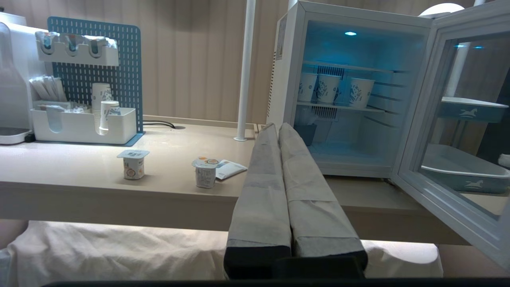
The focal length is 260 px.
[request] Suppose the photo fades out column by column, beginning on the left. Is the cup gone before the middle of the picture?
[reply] no
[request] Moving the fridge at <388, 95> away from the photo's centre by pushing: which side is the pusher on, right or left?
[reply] left
